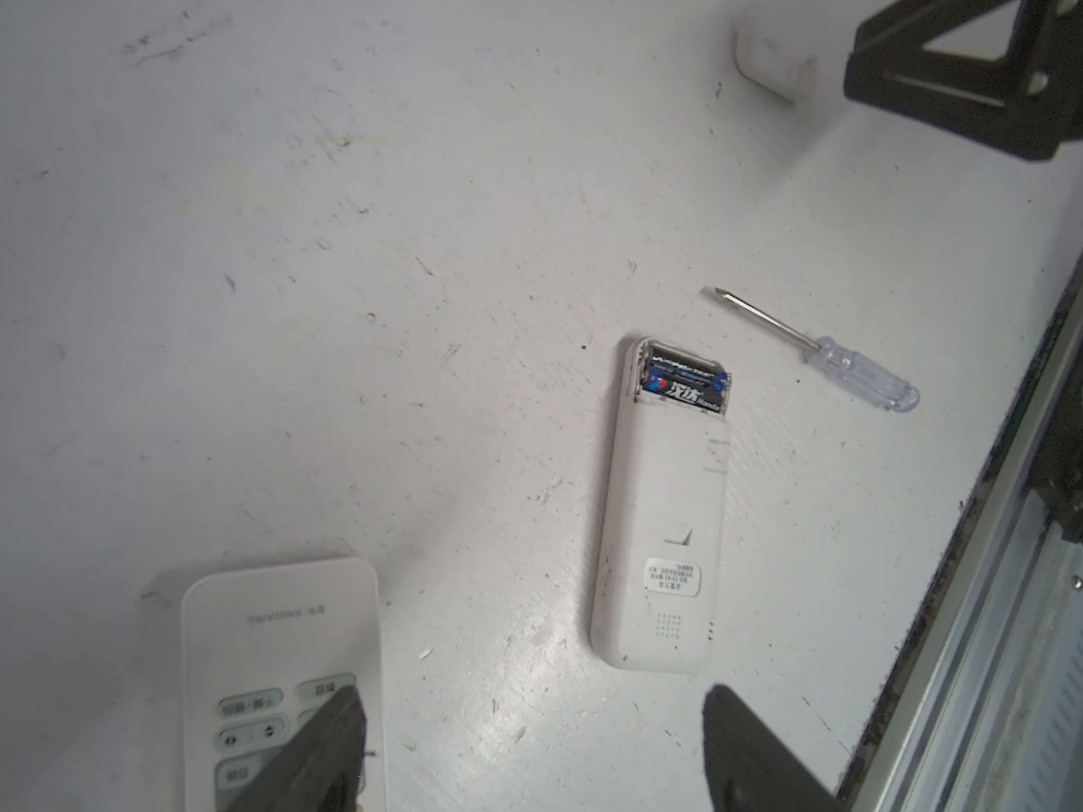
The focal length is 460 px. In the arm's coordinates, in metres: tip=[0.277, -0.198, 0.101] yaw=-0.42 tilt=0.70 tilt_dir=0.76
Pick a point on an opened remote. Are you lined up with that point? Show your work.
Opened remote: pixel (663, 523)
Going straight down, the gripper lands at: (449, 629)
Gap right in the picture ≈ 0.085 m
Gap up in the picture ≈ 0.038 m
Picture right, in the arm's axes = (cos(yaw), sin(yaw)) = (cos(-0.42), sin(-0.42)) = (0.913, -0.408)
Picture up, in the arm's axes = (-sin(yaw), cos(yaw)) = (0.408, 0.913)
Move = gap right × picture right + gap up × picture up = 0.085 × (0.913, -0.408) + 0.038 × (0.408, 0.913) = (0.093, 0.000) m
Goal = tip + move = (0.277, -0.198) + (0.093, 0.000) = (0.370, -0.198) m
Distance to move = √(0.093² + 0.000²) = 0.093 m
Lined up (within 0.02 m)? 0.093 ≥ 0.02, so no
